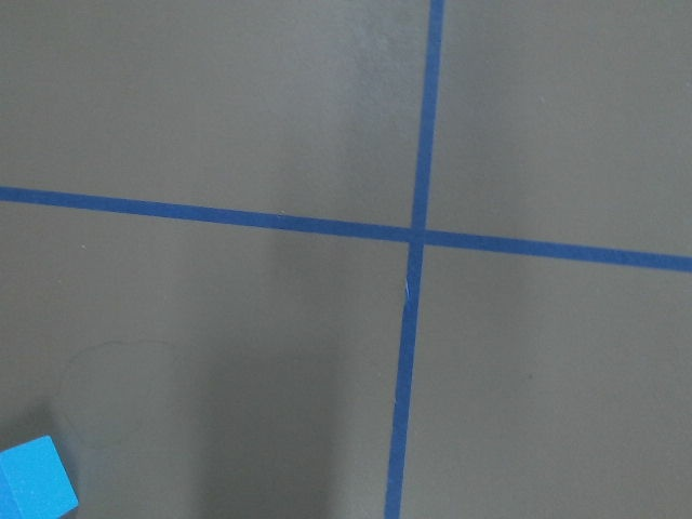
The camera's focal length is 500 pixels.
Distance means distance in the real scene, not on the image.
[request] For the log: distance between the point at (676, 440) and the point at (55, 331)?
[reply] 42.0 centimetres or so.
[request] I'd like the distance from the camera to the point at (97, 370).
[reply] Looks like 34.0 centimetres.
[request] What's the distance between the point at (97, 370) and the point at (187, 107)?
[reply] Just about 19.4 centimetres.
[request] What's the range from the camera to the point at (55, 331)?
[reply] 34.4 centimetres from the camera.
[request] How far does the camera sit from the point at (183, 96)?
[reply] About 35.9 centimetres from the camera.
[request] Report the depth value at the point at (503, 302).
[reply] 33.5 centimetres from the camera.
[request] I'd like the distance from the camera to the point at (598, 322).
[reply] It's roughly 33.1 centimetres from the lens.
